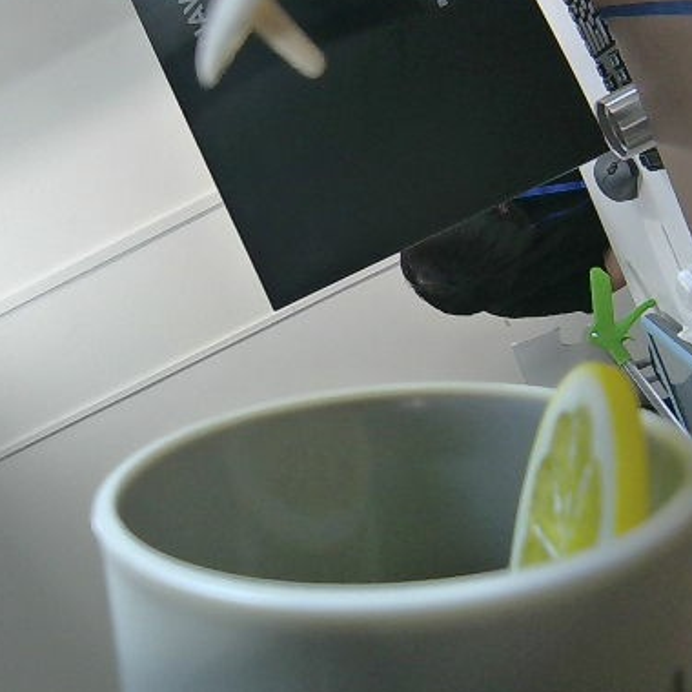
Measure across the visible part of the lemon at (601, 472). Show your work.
True size ≈ 1.9 cm
Opposite edges: (528, 461), (651, 480)
Size in pixels = sqrt((651 - 528)^2 + (480 - 461)^2) = 124 px
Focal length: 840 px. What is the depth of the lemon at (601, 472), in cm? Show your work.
Depth = focal length * true size / size in pixels = 840 * 1.9 / 124 = 12.9 cm
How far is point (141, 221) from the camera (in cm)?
258.5
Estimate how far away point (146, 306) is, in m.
2.642
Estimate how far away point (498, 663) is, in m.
0.090
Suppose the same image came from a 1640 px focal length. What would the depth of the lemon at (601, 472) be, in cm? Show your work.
Depth = focal length * true size / size in pixels = 1640 * 1.9 / 124 = 25.1 cm
